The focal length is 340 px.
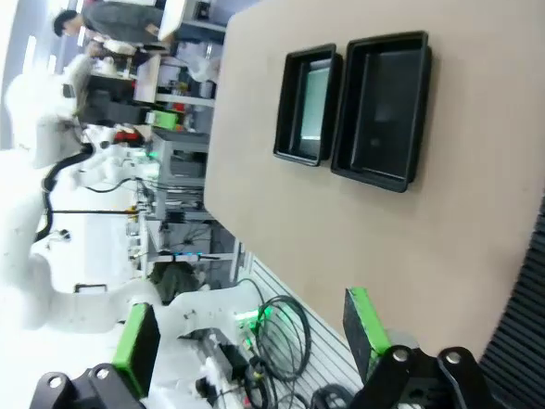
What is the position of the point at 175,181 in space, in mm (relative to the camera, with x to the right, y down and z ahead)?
(-747, -182, 2516)

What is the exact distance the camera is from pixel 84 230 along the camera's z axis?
8.290 ft

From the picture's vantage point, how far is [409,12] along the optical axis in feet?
1.190

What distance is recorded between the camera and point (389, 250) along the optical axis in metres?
0.402

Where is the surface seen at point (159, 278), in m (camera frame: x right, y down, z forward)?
(-1.012, 0.663, 2.850)

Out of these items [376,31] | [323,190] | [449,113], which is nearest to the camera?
[449,113]

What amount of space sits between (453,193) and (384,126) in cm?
13.2

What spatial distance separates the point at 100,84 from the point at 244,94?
1.289 feet

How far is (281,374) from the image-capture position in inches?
34.15

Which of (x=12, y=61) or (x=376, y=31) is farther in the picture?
(x=12, y=61)

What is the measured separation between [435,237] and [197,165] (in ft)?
9.442

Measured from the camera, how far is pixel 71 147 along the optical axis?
547 millimetres

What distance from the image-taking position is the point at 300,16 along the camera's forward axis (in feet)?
1.904

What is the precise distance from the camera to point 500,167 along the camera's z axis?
27.4 centimetres

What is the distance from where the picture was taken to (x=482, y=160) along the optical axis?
0.292 metres

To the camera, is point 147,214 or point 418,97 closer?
point 418,97

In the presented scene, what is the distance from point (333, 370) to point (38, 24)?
18.416 ft

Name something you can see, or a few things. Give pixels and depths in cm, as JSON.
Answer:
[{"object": "long black slotted rack", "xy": [535, 310], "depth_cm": 21.6}]
